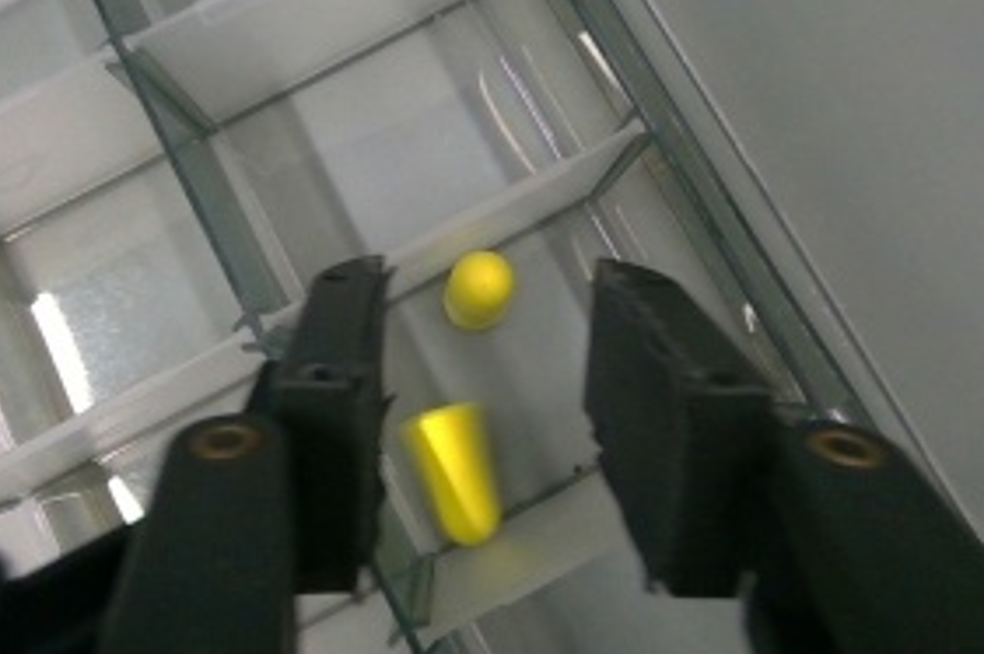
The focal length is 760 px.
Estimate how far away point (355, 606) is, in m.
0.14
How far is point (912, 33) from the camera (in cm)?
15.0
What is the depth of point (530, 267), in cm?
14.8
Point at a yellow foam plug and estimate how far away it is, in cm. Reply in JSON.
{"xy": [446, 442], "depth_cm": 13.3}
